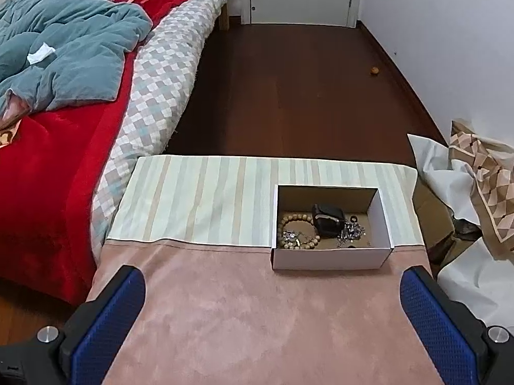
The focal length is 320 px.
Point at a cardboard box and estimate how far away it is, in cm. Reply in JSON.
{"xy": [369, 253], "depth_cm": 43.6}
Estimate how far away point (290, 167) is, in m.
0.627
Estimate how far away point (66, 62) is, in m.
0.682
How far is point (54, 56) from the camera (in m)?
0.706
